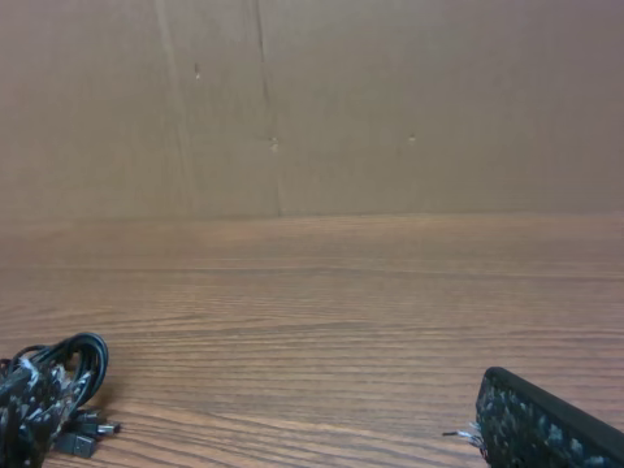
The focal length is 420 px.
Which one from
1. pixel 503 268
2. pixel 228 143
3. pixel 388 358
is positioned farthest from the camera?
pixel 228 143

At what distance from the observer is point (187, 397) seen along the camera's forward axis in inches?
13.24

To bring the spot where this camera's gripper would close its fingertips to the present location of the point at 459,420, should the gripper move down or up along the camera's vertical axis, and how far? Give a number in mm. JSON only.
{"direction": "down", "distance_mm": 96}

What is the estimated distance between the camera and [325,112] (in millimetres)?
580

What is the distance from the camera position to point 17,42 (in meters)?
0.60

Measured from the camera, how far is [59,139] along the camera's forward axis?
0.66 meters

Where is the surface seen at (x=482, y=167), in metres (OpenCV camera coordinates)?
(0.225, -0.089, 0.579)

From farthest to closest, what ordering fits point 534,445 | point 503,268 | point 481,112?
point 481,112 > point 503,268 > point 534,445

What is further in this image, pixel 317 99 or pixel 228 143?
pixel 228 143

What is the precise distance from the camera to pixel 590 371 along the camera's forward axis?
0.34 meters

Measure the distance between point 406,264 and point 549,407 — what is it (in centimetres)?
42.2

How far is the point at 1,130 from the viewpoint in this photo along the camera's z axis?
0.67 m

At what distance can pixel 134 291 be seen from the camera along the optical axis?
489mm

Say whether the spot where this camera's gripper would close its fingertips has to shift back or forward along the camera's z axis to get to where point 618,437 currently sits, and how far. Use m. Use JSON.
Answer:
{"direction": "back", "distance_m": 0.026}

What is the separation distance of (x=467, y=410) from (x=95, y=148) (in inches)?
25.00

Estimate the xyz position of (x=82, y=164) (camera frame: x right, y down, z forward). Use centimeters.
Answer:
(-38.4, -11.7, 67.2)

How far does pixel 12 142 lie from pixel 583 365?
837mm

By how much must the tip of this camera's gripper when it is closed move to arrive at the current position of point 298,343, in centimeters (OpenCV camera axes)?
(-0.4, 6.6, 29.0)

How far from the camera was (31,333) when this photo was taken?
0.43 meters

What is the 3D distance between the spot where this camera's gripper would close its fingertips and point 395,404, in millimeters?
251

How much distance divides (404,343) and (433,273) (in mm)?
122

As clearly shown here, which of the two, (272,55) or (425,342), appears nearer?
(425,342)

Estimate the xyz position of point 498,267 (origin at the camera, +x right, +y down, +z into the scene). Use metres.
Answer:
(0.200, 0.036, 0.475)

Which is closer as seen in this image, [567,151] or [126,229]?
[567,151]

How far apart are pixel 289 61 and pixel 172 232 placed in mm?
302

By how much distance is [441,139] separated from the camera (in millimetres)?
572

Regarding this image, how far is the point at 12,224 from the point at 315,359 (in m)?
0.69
